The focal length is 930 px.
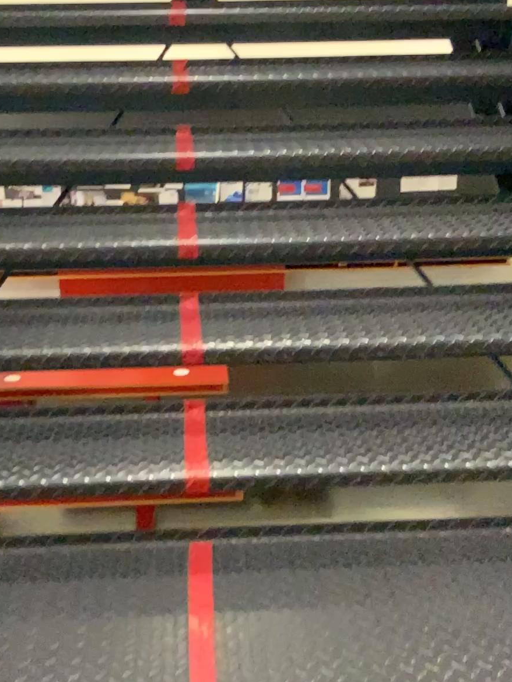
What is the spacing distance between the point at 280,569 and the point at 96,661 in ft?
1.42

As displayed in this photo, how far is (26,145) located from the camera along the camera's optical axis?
2.69m

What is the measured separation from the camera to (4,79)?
2.95 m

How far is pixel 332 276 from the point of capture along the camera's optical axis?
7.80 feet

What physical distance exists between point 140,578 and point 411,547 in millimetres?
563

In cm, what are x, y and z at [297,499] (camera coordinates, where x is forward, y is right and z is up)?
(194, 9, -33)

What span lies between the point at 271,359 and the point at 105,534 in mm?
567

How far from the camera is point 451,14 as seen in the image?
121 inches

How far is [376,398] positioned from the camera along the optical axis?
86.3 inches

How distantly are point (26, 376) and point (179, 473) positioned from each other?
17.7 inches

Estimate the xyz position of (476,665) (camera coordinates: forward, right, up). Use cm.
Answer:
(156, 37, -55)

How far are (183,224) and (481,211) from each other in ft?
2.55

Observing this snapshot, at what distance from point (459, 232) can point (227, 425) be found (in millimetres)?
825

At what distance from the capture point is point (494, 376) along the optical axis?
7.49 ft

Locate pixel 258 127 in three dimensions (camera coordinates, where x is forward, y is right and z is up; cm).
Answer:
(282, 1, 64)

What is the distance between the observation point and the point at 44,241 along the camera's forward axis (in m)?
2.40

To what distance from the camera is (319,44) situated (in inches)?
119

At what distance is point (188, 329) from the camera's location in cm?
221
